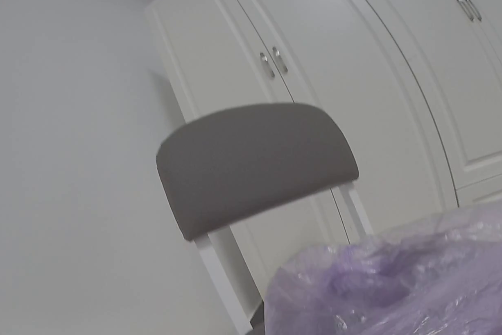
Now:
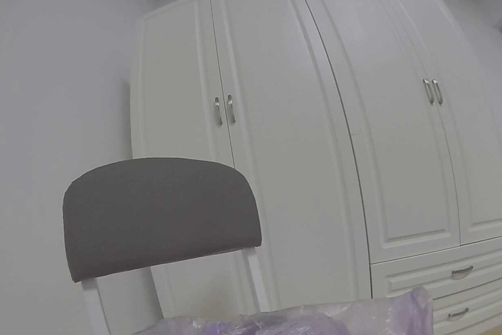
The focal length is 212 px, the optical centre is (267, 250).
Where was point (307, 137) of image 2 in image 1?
[366, 70]
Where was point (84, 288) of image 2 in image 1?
[198, 247]
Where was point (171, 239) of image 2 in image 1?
[279, 179]
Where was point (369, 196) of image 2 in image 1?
[441, 119]
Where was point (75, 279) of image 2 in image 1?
[188, 238]
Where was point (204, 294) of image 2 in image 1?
[292, 248]
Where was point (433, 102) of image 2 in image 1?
[473, 19]
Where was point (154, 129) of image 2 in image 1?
[204, 99]
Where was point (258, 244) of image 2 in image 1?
[356, 177]
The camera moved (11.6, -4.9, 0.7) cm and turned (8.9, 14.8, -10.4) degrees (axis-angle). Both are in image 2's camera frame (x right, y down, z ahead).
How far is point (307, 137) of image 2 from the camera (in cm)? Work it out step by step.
Same point in image 1: (366, 70)
Lens distortion: too large to triangulate
Estimated depth ≈ 64.1 cm
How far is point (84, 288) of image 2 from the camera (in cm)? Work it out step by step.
Same point in image 1: (198, 247)
Lens distortion: too large to triangulate
Estimated depth ≈ 28.7 cm
